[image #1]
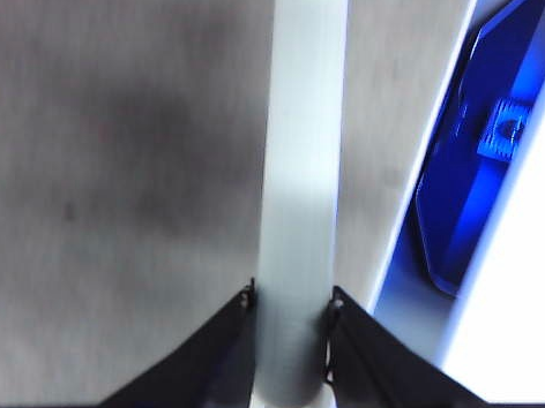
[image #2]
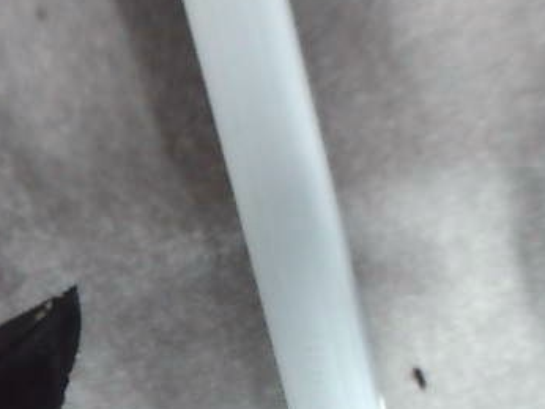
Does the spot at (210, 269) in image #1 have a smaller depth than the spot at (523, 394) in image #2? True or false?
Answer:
false
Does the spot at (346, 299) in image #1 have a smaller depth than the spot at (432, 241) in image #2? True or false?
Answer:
true
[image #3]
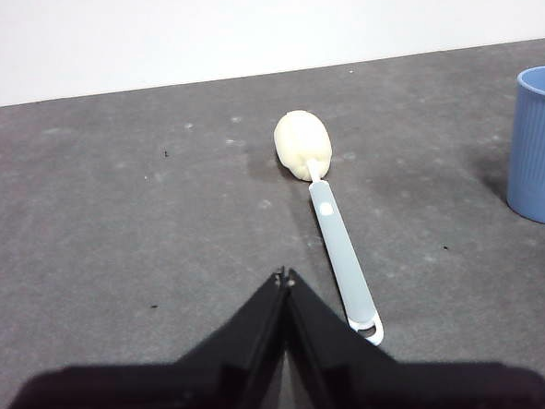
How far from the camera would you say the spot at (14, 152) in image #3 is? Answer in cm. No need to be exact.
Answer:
53
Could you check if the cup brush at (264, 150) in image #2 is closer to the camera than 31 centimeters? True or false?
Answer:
true
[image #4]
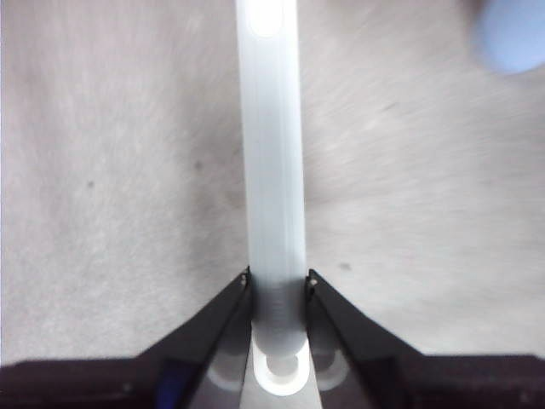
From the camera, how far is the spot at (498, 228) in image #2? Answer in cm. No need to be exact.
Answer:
15
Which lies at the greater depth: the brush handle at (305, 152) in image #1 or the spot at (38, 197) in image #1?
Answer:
spot at (38, 197) in image #1
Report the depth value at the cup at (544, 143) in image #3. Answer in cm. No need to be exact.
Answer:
30
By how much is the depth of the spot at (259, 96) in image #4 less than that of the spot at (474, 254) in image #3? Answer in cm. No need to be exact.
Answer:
19
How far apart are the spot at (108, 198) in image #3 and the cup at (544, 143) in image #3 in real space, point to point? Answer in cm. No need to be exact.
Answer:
38
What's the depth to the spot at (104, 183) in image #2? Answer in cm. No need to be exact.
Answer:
15
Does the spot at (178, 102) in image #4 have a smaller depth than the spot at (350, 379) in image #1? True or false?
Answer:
false
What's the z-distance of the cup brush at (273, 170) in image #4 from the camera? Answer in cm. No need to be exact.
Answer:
12
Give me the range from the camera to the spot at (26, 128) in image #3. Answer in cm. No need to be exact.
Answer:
60
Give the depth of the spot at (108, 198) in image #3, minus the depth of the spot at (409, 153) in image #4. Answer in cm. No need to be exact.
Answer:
14
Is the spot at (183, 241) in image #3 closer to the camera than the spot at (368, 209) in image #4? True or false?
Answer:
false
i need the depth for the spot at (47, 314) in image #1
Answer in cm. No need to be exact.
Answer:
27
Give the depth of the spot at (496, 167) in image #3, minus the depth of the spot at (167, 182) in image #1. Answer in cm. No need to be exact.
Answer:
16
